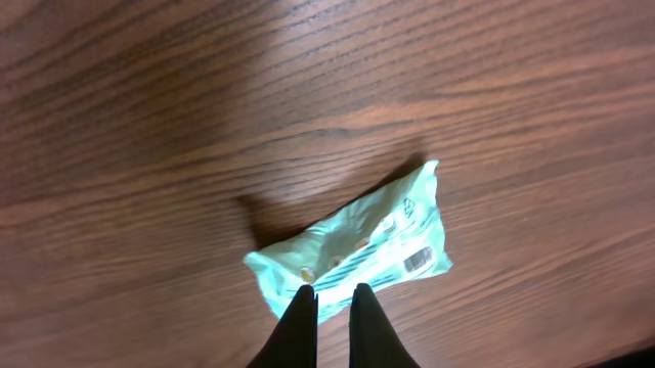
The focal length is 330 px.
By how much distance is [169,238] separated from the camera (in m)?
0.208

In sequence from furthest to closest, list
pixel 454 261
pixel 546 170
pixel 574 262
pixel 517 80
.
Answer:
pixel 574 262, pixel 454 261, pixel 546 170, pixel 517 80

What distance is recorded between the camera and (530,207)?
9.76 inches

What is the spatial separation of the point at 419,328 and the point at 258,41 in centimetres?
26.3

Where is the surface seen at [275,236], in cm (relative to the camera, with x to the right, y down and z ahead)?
(-3.5, 3.4, 22.1)

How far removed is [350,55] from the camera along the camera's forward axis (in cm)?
17.6

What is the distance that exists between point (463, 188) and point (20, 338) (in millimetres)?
319

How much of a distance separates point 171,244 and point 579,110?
278 mm

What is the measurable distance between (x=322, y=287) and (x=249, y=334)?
101 millimetres

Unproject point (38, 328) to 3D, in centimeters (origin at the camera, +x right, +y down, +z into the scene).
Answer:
(-19.7, 9.7, 22.3)

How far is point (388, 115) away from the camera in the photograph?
0.194 m

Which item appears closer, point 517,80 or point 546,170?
point 517,80

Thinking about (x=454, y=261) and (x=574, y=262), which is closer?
(x=454, y=261)

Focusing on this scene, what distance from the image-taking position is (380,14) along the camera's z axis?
0.555 feet

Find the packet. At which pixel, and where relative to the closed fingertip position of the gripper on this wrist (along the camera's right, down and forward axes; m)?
(358,240), offset (0.018, -0.001, 0.101)

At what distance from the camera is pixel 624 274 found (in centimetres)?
31.0

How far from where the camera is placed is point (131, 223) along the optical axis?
0.652 feet

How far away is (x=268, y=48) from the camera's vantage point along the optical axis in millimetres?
167
